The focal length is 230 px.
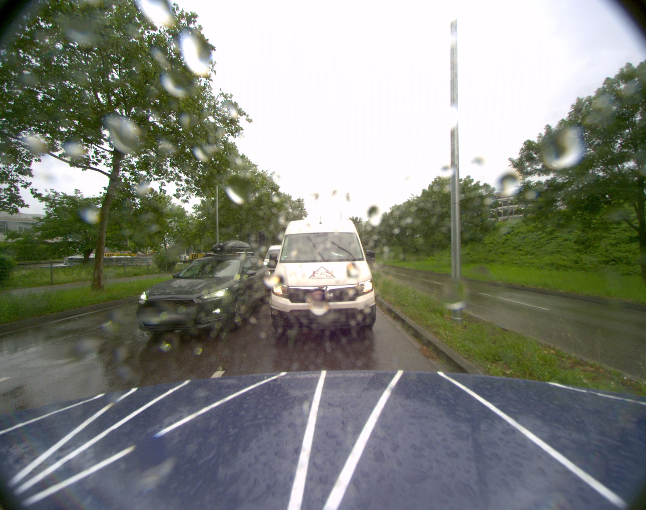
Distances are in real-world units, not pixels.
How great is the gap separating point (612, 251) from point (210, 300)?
76.2ft

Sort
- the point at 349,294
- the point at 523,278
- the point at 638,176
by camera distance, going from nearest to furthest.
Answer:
1. the point at 349,294
2. the point at 638,176
3. the point at 523,278

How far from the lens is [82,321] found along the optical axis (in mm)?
7046

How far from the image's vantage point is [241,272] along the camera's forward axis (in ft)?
18.5

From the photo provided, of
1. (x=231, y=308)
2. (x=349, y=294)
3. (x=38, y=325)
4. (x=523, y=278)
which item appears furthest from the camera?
(x=523, y=278)

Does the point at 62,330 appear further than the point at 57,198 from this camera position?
No

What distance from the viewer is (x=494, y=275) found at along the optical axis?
49.5 ft

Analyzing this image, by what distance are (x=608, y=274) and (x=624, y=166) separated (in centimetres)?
683

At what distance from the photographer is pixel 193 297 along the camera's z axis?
167 inches

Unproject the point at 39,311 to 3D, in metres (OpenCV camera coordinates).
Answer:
(-7.68, 1.45, 6.12)

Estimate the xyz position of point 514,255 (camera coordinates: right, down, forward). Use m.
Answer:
(18.07, -0.15, 21.55)

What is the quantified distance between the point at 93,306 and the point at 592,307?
17.2 m

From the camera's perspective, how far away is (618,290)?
8.37 m

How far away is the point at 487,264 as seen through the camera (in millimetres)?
22204

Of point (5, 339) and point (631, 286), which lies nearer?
point (5, 339)

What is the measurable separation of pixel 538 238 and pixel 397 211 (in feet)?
60.9

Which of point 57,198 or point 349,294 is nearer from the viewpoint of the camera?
point 349,294

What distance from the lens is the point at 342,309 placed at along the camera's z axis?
12.9 feet

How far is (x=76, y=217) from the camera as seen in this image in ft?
72.2

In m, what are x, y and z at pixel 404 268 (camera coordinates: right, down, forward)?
(9.91, 1.29, 27.89)

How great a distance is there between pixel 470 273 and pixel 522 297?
16.8 feet

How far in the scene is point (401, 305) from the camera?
6.03 m

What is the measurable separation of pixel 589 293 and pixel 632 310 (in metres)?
1.88
